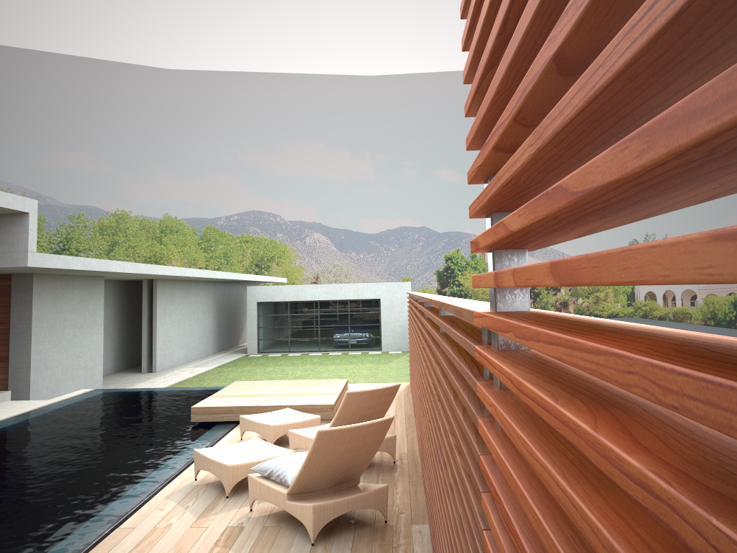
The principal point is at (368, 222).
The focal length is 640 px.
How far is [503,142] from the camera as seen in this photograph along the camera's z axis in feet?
3.71

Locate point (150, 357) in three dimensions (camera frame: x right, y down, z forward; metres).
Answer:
(-7.09, 4.38, 20.71)

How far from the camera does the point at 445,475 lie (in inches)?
111

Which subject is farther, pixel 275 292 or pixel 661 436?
pixel 275 292

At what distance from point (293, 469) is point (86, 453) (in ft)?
12.2

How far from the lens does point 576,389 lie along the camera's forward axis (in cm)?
86

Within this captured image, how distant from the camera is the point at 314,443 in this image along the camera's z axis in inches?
179

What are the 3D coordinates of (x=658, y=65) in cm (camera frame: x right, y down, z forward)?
(23, -12, 50)

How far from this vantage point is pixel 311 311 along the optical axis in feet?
86.4

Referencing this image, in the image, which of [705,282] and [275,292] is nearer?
[705,282]

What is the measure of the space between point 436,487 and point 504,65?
121 inches

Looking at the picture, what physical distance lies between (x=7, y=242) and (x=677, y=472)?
39.9 feet

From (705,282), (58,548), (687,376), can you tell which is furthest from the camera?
(58,548)

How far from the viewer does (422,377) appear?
17.5 feet

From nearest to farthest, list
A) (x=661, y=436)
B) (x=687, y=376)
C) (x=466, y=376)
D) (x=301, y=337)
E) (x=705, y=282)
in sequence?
(x=705, y=282)
(x=687, y=376)
(x=661, y=436)
(x=466, y=376)
(x=301, y=337)

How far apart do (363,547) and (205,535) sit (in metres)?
1.23

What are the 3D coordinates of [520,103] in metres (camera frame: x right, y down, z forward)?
(0.22, -0.17, 0.91)

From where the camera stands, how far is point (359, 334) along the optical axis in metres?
26.1

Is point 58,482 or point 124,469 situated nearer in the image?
point 58,482

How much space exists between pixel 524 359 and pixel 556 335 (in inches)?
20.3

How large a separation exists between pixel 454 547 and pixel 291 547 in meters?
2.45

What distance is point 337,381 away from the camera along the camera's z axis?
11019 mm

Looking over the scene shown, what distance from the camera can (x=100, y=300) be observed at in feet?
54.4
